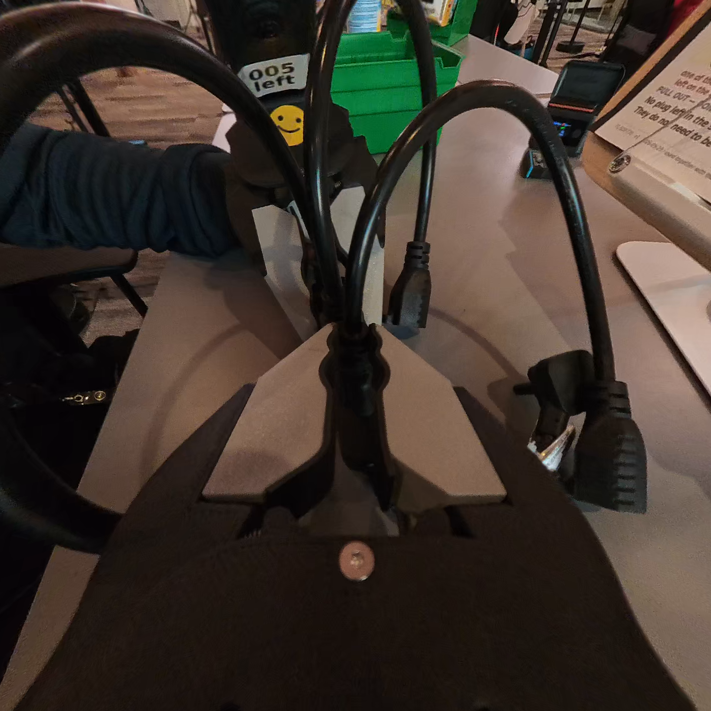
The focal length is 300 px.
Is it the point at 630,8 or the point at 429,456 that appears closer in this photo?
the point at 429,456

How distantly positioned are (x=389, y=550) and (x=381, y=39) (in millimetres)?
704

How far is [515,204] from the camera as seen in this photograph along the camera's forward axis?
0.359 metres

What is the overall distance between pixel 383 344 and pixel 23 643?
0.208 metres

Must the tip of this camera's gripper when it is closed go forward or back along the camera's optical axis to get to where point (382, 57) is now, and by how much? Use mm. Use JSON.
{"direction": "forward", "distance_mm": 354}

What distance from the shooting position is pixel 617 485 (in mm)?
134

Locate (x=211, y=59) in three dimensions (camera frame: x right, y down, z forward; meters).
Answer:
(-0.035, -0.073, 0.073)

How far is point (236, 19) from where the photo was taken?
0.120 metres

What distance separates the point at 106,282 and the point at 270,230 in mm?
1699

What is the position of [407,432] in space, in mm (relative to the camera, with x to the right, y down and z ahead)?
(14, 20, 79)

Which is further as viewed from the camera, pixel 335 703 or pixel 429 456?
pixel 429 456

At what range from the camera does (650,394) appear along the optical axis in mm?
204

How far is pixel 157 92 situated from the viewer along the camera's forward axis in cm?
332.5

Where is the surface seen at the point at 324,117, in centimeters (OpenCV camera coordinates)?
(-1.0, -7.9, 9.8)

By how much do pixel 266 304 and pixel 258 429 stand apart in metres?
0.200

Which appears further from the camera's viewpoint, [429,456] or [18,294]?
[18,294]

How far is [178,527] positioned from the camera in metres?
0.058

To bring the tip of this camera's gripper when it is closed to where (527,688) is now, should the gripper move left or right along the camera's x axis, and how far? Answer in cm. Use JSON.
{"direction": "right", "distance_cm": 2.2}

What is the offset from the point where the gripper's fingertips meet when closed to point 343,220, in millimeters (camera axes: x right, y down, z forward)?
(-7, -67, 27)

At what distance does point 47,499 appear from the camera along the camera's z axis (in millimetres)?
62

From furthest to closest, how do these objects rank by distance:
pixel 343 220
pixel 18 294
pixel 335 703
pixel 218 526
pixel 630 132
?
1. pixel 18 294
2. pixel 630 132
3. pixel 343 220
4. pixel 218 526
5. pixel 335 703

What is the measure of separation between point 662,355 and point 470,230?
20.0cm

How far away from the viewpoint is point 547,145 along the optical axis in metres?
0.125

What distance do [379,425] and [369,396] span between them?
0.229ft

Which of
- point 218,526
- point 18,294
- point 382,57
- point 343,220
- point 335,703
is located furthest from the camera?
point 382,57

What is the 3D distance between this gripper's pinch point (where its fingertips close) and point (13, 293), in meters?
0.498

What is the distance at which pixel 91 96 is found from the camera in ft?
10.604
